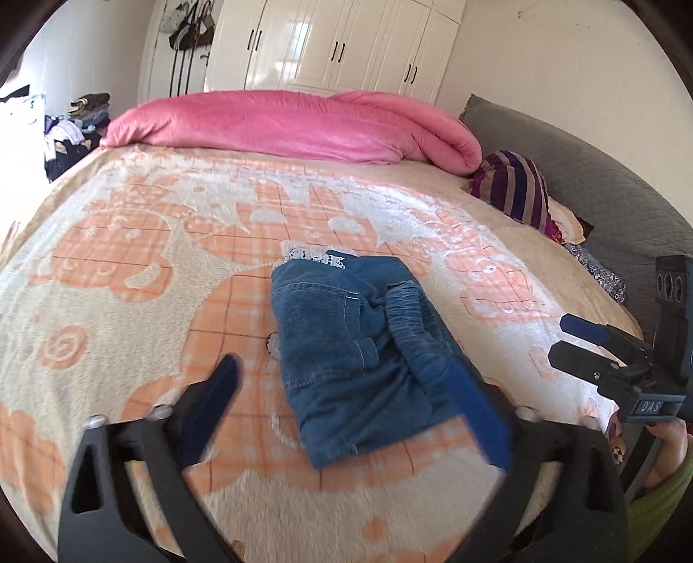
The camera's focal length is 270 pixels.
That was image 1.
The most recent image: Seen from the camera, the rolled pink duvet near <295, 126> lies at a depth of 67.2 centimetres.
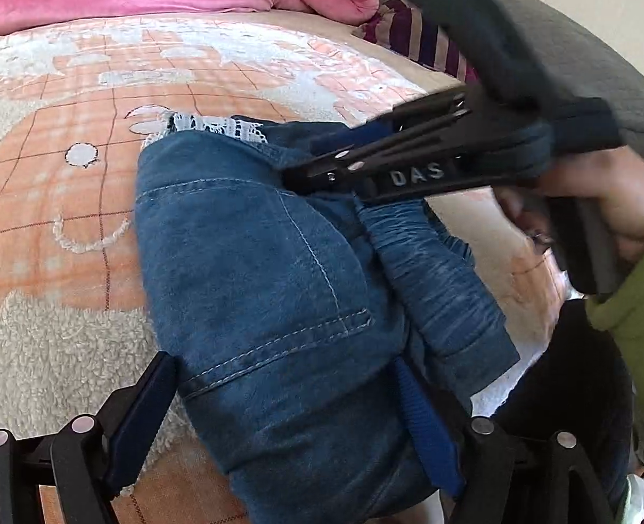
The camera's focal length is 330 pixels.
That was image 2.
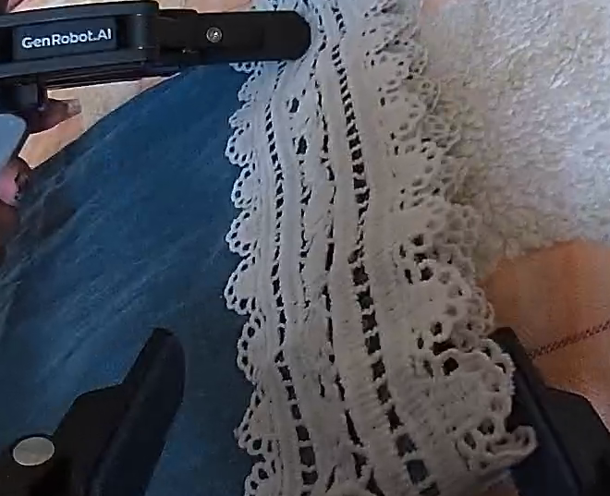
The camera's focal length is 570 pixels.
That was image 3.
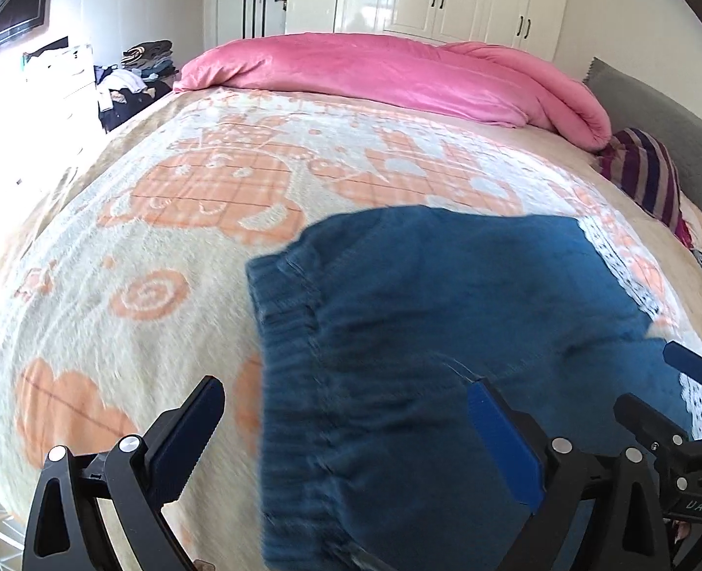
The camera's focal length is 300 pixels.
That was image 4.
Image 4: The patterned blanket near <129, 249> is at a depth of 23.0 centimetres.
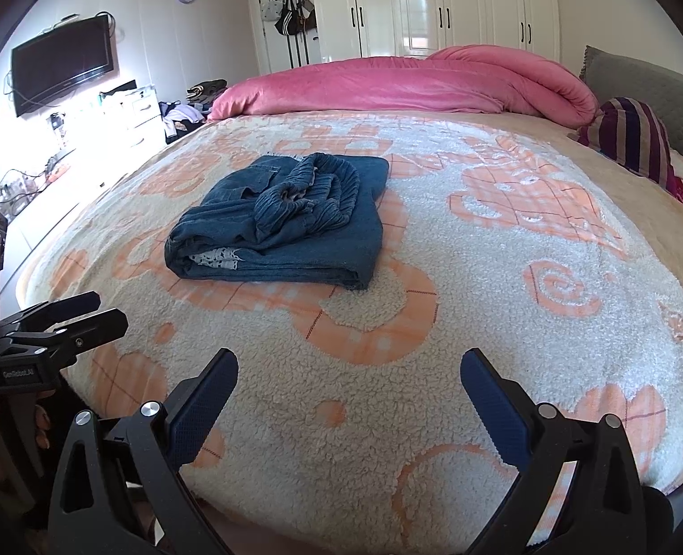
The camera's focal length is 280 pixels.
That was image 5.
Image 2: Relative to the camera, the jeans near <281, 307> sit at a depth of 10.6 centimetres.
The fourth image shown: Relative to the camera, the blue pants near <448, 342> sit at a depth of 19.4 centimetres.
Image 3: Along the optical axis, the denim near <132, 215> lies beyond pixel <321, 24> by 3.4 centimetres.
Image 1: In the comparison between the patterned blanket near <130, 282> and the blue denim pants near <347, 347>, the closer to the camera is the blue denim pants.
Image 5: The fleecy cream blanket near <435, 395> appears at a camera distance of 13.3 centimetres.
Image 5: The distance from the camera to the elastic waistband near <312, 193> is 23.1 centimetres.
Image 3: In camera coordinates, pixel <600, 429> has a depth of 7.9 centimetres.
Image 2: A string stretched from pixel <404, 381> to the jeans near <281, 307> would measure 4.9 centimetres.
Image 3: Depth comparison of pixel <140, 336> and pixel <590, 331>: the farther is pixel <140, 336>.
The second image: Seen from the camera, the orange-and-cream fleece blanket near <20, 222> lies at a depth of 12.2 centimetres.
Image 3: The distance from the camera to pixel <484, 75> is 15.6 centimetres.
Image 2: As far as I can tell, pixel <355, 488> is 8.3 centimetres from the camera.
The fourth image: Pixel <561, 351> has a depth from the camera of 19.7 centimetres.
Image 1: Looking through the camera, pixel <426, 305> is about 27.2 centimetres away.
